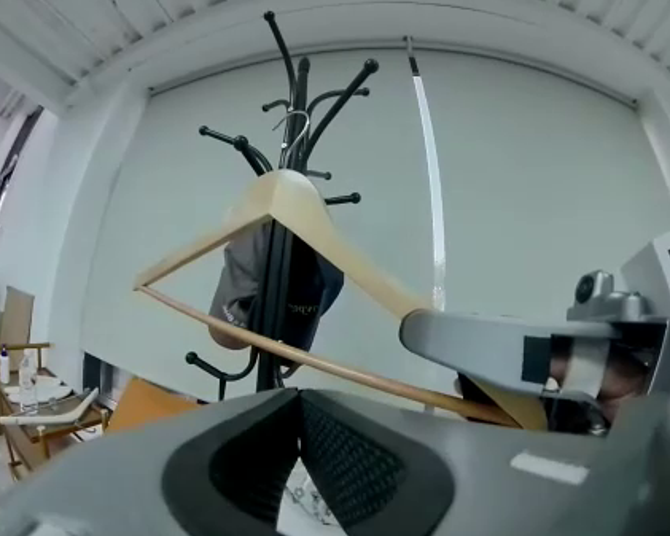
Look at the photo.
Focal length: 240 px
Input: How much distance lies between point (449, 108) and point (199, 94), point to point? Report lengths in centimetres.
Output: Around 142.6 centimetres.
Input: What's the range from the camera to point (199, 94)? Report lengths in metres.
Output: It's about 1.173 metres away.
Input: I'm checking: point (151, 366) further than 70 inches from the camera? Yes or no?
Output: no
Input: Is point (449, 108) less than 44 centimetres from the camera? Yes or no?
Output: no
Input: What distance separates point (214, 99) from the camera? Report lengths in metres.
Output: 1.140 metres from the camera.
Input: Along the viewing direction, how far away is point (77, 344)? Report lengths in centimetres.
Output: The depth is 88.0 centimetres.
